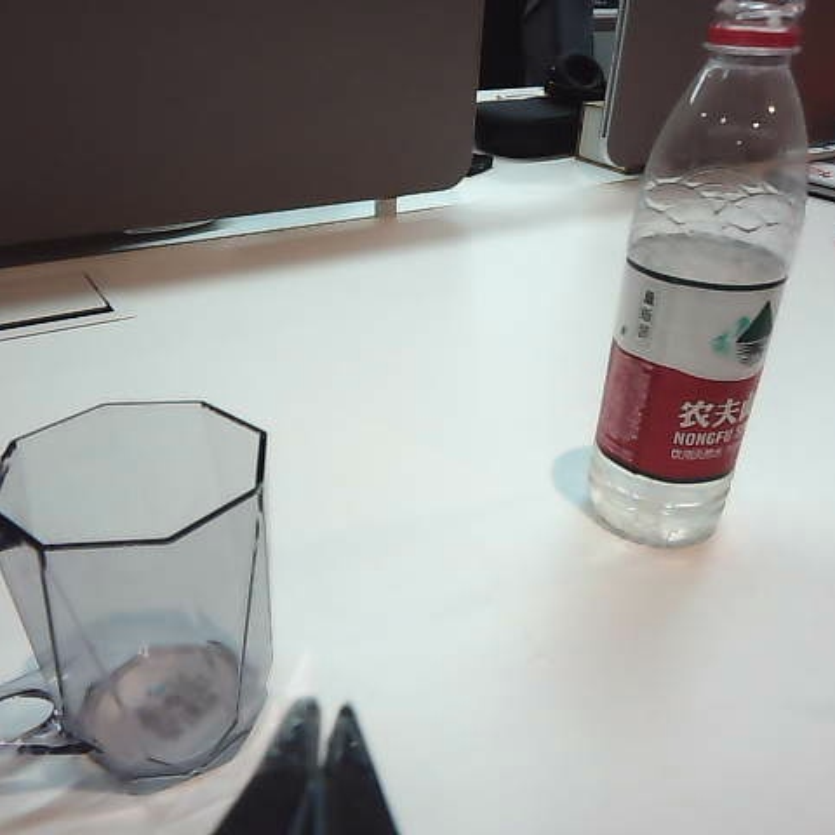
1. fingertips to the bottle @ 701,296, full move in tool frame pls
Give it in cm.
Right: 12.4 cm, down: 2.9 cm, forward: 23.1 cm
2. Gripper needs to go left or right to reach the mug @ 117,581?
Left
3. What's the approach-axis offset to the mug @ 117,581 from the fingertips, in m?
0.098 m
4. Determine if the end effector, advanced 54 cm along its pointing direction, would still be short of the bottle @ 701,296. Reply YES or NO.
NO
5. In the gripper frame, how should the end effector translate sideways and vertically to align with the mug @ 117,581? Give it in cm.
Left: 6.8 cm, down: 6.1 cm
